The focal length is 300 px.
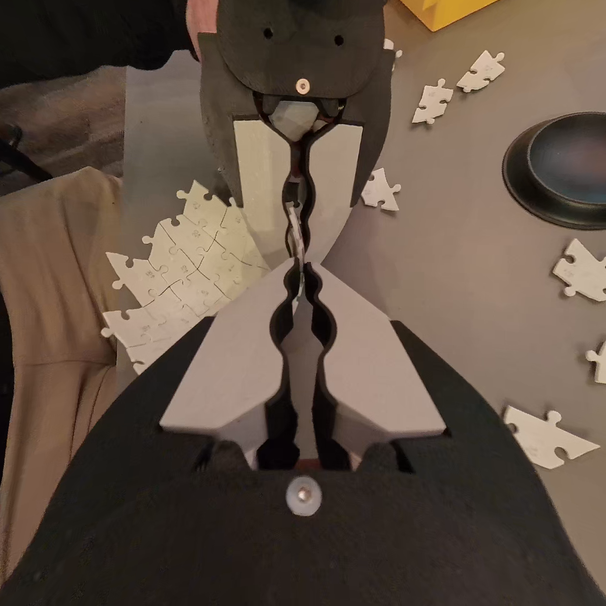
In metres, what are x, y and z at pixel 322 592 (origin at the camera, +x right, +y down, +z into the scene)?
(0.003, 0.039, 0.042)

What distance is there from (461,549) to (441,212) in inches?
8.12

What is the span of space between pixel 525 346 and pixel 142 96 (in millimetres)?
422

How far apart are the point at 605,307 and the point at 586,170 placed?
0.284 ft

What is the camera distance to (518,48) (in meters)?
0.235

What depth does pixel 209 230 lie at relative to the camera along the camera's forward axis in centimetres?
20.8

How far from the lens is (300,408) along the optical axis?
0.190 meters

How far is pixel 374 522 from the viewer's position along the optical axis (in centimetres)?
4.8

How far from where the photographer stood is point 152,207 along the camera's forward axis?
267mm

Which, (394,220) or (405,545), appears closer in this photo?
(405,545)

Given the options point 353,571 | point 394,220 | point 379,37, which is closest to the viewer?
point 353,571

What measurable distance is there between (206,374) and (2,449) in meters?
0.279

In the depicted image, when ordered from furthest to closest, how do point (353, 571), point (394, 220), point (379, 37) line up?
point (394, 220)
point (379, 37)
point (353, 571)

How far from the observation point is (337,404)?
0.230ft

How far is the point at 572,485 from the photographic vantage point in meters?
0.153

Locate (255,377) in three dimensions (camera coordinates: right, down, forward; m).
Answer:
(-0.012, 0.019, 0.076)

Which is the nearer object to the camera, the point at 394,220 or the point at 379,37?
the point at 379,37

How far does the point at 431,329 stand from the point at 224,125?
0.534 feet

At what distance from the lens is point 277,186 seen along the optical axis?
151 mm

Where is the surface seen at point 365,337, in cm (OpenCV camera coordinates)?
(1.9, 1.0, 8.9)

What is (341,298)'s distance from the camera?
105 mm

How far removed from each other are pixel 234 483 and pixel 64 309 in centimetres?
33.7
